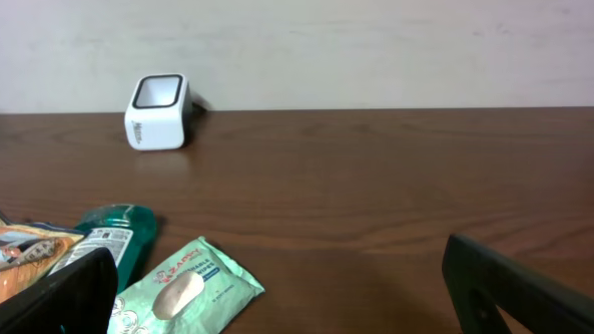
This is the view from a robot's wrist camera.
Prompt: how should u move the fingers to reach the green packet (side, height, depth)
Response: left 2.5 inches, down 5.1 inches and forward 4.0 inches

